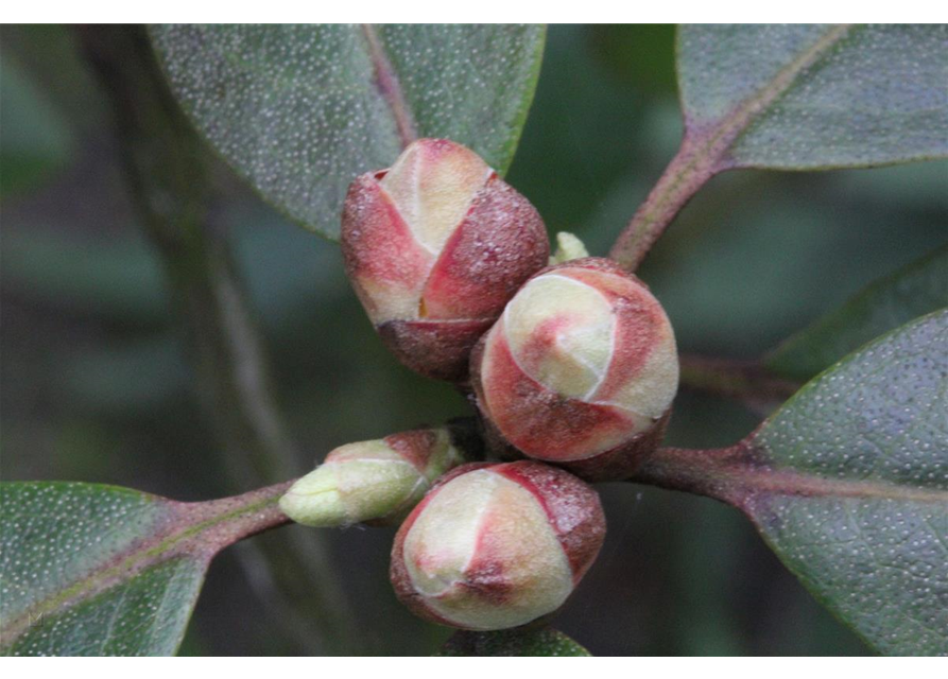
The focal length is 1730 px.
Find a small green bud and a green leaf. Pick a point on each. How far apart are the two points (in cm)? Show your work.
Small green bud: pixel (372, 479), depth ≈ 8.0 cm
Green leaf: pixel (348, 97), depth ≈ 9.4 cm
Difference in the image plane ≈ 2.0 cm
Depth difference = 9.4 - 8.0 = 1.4 cm
Total distance = sqrt(difference in the image plane^2 + depth difference^2) = sqrt(2.0^2 + 1.4^2) = 2.4 cm
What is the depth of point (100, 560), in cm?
8.4
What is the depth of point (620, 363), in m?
0.074
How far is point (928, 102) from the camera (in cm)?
9.1
